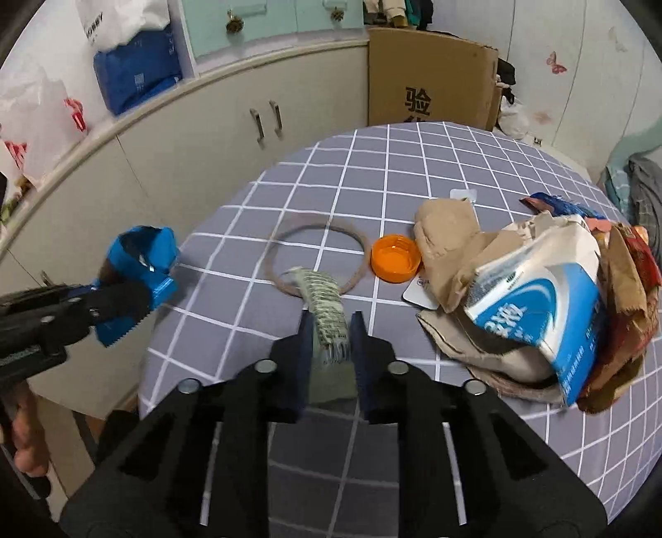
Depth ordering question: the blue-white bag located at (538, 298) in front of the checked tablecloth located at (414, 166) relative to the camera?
Yes

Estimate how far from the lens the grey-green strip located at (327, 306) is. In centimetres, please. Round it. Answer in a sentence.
Seen from the camera, the grey-green strip located at (327, 306) lies at a depth of 13 cm.

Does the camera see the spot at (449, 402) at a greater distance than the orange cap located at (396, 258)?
No

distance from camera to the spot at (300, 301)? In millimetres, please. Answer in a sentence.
The distance between the lens and the spot at (300, 301) is 145 mm.

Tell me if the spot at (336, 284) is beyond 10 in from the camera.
No

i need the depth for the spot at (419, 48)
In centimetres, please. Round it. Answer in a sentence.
From where the picture was taken, the spot at (419, 48) is about 61 cm away.

